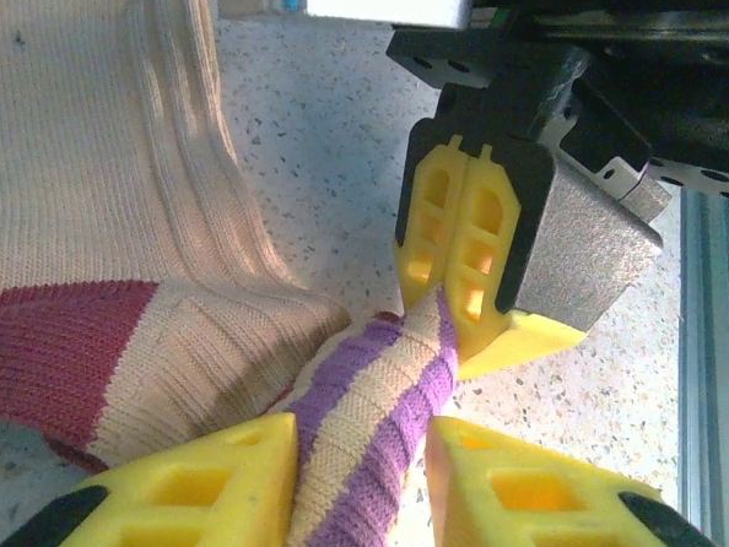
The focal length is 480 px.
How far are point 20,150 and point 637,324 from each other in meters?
0.272

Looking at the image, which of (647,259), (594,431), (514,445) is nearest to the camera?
(514,445)

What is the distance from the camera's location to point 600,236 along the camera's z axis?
0.114 meters

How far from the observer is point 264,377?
0.407ft

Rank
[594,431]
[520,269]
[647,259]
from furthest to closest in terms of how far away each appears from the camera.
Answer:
[594,431] > [647,259] > [520,269]

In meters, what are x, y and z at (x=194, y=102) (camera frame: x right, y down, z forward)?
(-0.059, -0.059, 0.162)

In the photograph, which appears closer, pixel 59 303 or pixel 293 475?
pixel 293 475

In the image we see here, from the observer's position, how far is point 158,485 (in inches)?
2.61

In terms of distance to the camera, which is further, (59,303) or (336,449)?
(59,303)

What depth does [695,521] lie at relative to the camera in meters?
0.205

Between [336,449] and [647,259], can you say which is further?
[647,259]

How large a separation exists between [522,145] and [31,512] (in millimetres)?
134

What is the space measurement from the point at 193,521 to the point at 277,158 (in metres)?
0.142

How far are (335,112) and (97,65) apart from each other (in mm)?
92

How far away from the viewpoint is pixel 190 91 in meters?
0.162

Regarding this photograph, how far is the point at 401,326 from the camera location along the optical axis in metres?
0.120

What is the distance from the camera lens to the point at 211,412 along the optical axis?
0.379 ft

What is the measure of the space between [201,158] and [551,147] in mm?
108

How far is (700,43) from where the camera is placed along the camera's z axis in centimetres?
8.5

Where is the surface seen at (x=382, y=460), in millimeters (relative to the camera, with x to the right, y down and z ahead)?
(3, 36, 92)

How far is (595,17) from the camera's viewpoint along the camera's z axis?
9.9 cm

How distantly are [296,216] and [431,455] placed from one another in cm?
10.7

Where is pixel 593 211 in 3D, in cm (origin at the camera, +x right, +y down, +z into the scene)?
(5.2, -1.4, 10.9)
